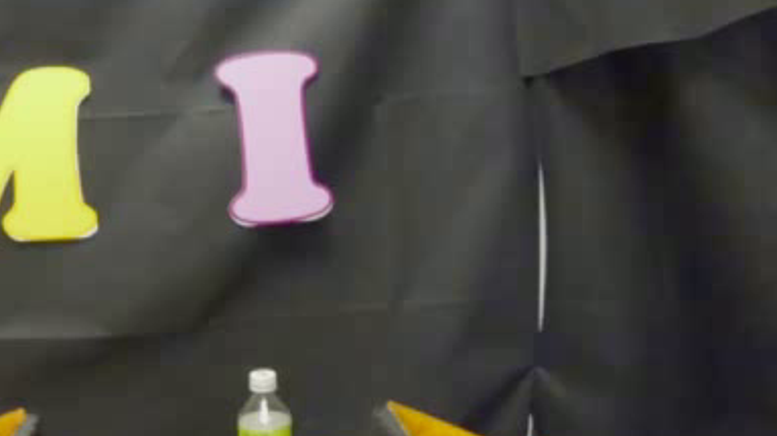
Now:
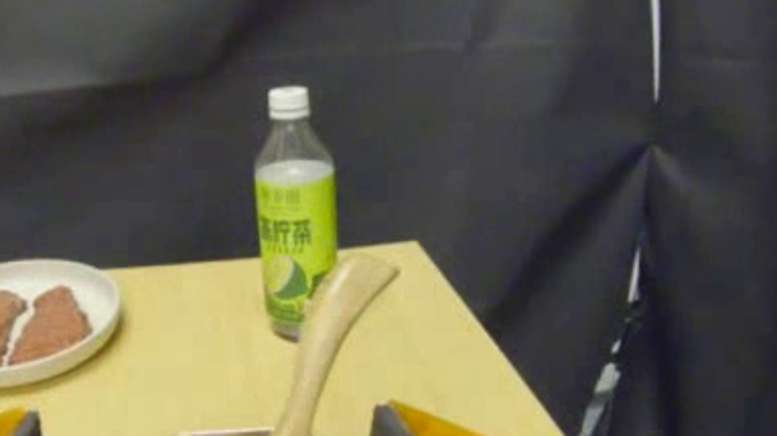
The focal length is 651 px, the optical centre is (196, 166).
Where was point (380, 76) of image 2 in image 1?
[323, 331]
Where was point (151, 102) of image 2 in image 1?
[146, 348]
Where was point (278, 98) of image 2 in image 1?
[255, 378]
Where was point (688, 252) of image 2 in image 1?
out of view
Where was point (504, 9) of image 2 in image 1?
[419, 275]
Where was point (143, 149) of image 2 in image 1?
[138, 382]
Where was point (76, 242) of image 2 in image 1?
out of view
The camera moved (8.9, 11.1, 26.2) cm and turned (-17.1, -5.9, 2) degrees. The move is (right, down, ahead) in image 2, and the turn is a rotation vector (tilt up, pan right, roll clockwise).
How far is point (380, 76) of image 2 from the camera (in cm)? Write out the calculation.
Match in image 1: (323, 331)
Lens distortion: too large to triangulate
Depth by eye: about 77.2 cm
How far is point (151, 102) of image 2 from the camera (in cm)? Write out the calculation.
Match in image 1: (146, 348)
Lens distortion: too large to triangulate
Depth by eye: about 80.3 cm
